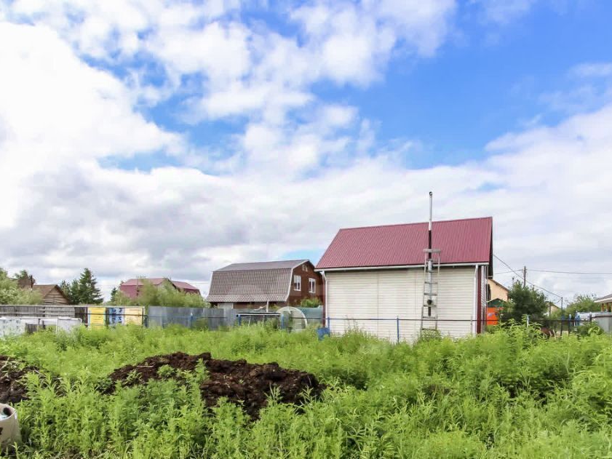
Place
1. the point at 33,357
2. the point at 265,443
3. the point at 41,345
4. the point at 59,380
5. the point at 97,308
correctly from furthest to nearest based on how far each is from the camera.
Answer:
the point at 97,308, the point at 41,345, the point at 33,357, the point at 59,380, the point at 265,443

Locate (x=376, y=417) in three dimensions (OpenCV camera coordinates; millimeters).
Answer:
(628, 1666, 4149)

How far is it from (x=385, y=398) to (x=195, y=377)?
1.99 meters

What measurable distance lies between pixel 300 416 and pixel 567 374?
388 centimetres

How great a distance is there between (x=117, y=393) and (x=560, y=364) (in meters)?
5.43

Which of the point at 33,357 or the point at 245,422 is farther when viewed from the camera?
the point at 33,357

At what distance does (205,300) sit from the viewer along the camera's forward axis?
121ft

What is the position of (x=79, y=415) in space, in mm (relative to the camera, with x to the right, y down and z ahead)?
(-2085, 1725, 4458)

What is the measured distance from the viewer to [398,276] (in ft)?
57.2

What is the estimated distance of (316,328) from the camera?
1553cm

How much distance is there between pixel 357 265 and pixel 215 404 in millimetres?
13553

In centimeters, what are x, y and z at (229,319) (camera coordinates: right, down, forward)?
(-323, 386, 2032)

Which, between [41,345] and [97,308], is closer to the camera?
[41,345]

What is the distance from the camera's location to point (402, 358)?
24.8ft

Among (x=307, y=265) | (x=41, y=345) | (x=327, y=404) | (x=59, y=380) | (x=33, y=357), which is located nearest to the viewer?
(x=327, y=404)

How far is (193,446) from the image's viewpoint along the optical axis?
3.93m

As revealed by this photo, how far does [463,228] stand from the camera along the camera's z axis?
1776 centimetres

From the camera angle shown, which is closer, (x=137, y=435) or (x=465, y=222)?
(x=137, y=435)

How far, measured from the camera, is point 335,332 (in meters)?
15.8

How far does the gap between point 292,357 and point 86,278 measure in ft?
159

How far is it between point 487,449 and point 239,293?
34169 mm

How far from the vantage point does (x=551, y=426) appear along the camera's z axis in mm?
4281

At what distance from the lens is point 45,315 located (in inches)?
875
